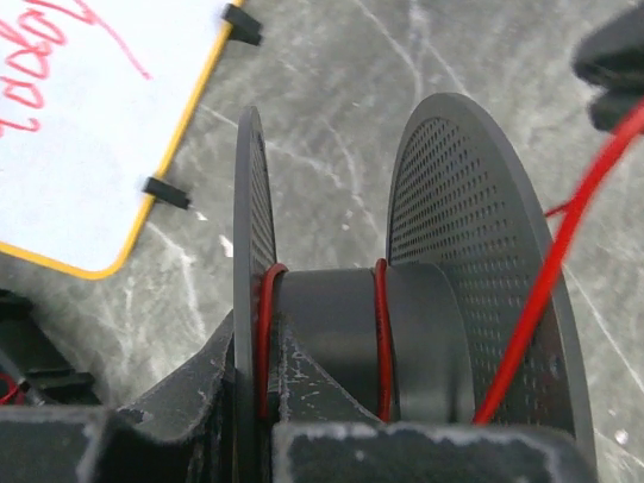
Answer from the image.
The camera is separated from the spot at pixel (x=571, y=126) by 14.9 inches.
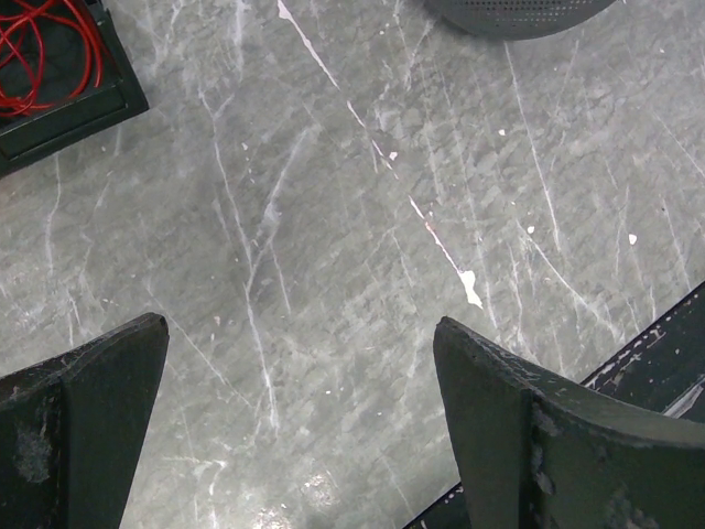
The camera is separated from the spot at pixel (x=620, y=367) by 17.3 inches.
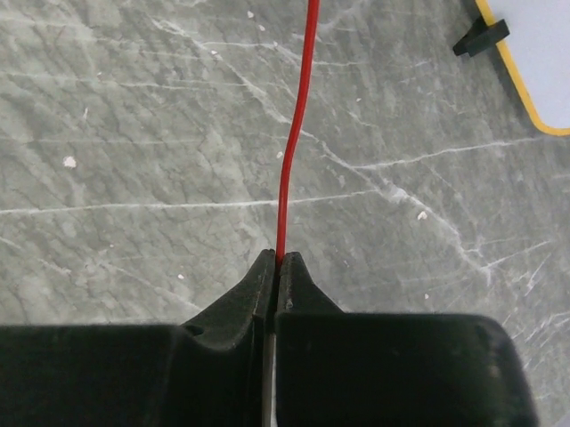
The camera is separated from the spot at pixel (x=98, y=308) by 9.8 inches.
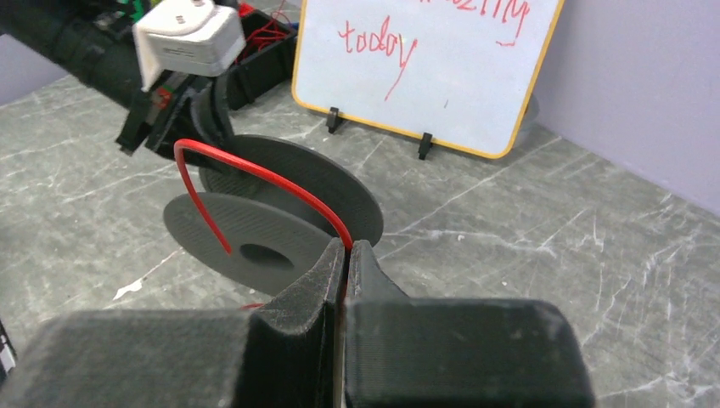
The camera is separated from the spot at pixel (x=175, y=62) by 8.8 inches.
